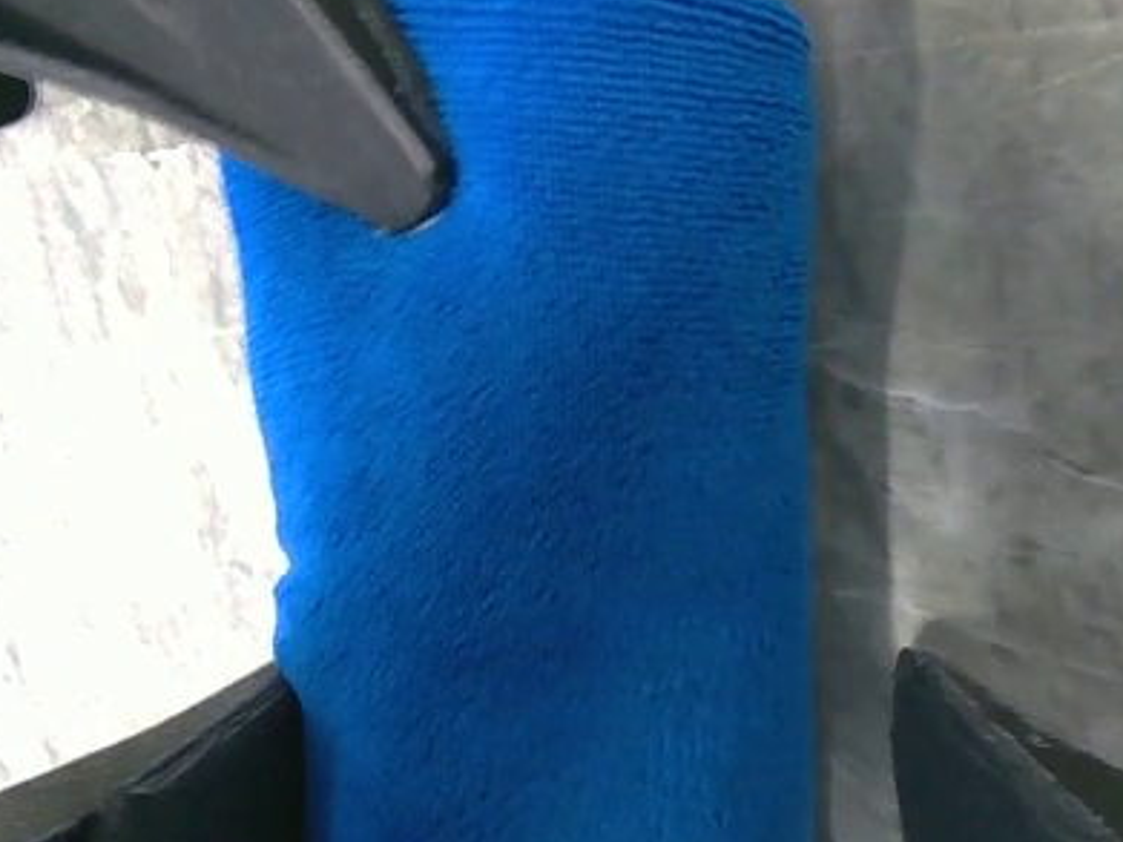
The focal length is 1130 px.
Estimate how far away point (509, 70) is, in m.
0.111
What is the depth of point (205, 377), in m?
0.216
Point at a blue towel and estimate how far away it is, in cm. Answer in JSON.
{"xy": [532, 400], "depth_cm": 11.7}
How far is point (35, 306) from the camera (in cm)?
24.1
